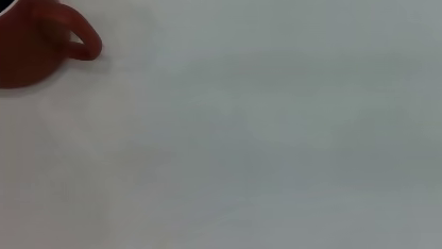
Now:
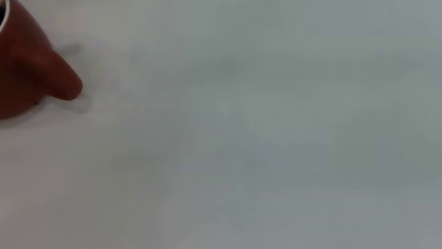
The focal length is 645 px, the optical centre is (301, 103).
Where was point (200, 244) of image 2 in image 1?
[198, 244]
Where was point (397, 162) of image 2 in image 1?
[397, 162]
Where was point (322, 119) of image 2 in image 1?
[321, 119]
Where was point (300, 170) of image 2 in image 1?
[299, 170]
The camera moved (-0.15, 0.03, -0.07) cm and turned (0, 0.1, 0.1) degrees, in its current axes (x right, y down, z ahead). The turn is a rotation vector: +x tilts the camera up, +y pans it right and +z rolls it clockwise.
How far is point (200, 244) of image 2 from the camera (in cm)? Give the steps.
Match in image 1: (198, 244)
Lens distortion: small
Corrected for the turn = (198, 244) rotated by (0, -0.1, -0.1) degrees = (197, 244)
Shift in x = 197 - 200 = -3 px, too small to triangulate
Depth ≈ 47.4 cm
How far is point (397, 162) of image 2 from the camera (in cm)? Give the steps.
Match in image 1: (397, 162)
Lens distortion: small
Corrected for the turn = (397, 162) rotated by (0, -0.1, -0.1) degrees = (396, 162)
Shift in x = 396 - 397 = -1 px, too small to triangulate
Depth ≈ 50.6 cm
